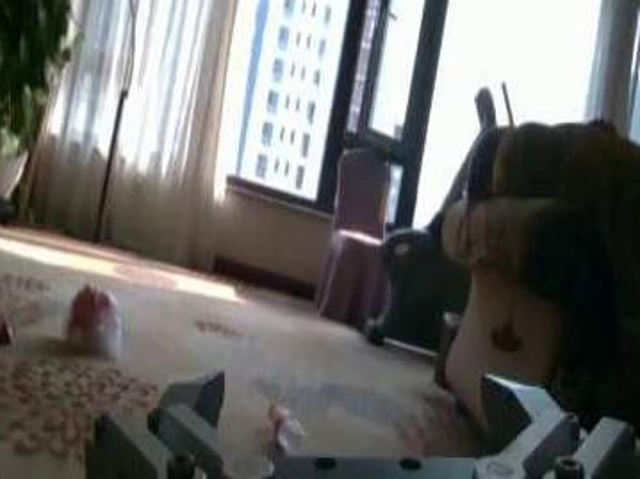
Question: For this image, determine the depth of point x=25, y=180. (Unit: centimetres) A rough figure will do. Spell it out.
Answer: Three hundred ninety-five centimetres

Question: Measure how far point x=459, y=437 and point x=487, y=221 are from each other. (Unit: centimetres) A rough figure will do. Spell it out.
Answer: Fifty-nine centimetres

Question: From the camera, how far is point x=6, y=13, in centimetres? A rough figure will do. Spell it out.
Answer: Three hundred seventeen centimetres

